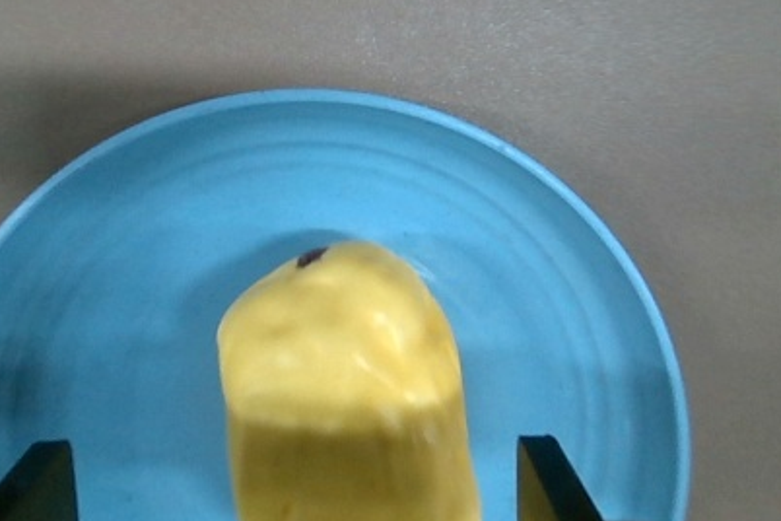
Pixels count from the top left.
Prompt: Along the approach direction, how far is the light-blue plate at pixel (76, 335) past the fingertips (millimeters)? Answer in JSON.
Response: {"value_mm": 36}

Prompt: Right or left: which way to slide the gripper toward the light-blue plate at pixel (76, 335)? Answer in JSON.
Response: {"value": "left"}

